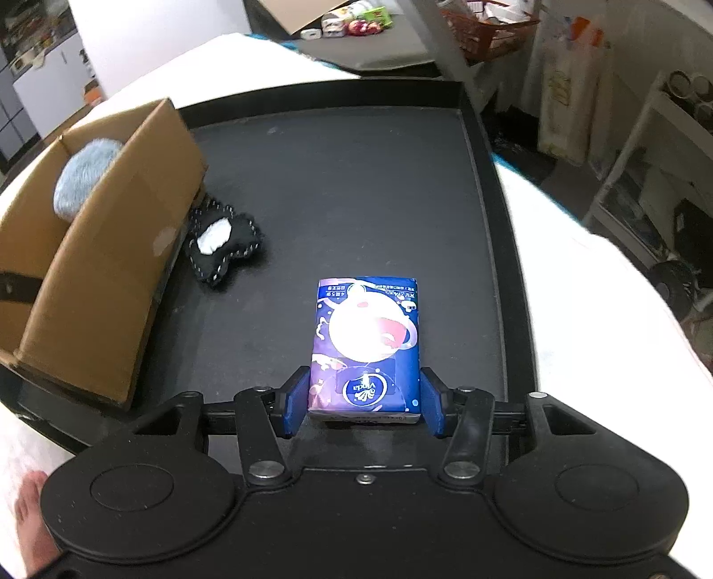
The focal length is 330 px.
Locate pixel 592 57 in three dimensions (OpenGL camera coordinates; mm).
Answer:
(344, 365, -314)

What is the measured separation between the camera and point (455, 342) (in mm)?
184

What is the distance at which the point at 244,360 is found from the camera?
18.5 centimetres

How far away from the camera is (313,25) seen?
56.9cm

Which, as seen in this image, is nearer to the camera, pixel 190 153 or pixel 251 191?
pixel 190 153

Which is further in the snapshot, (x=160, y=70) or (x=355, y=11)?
(x=355, y=11)

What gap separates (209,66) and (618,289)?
0.68m

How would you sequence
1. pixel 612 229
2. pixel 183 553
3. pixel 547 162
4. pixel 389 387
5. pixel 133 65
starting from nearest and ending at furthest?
pixel 183 553 < pixel 389 387 < pixel 612 229 < pixel 547 162 < pixel 133 65

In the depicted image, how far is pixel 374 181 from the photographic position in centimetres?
24.7

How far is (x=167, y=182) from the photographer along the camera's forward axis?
18.9cm

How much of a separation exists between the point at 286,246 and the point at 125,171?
0.12 metres

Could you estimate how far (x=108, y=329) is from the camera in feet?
0.47

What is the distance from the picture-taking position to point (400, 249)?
215 millimetres

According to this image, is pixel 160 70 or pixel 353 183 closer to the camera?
pixel 353 183

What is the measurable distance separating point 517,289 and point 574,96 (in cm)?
46.4

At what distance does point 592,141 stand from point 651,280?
0.25 meters

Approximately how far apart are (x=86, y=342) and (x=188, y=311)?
0.268 ft

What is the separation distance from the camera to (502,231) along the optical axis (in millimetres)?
193

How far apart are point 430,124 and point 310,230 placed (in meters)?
0.16

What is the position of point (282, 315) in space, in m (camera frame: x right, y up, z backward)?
(-0.051, -0.011, -0.198)

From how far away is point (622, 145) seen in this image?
38.3cm

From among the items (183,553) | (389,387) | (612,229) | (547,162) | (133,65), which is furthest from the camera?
(133,65)

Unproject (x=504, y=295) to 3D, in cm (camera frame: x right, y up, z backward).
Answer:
(8.3, 0.0, -18.6)
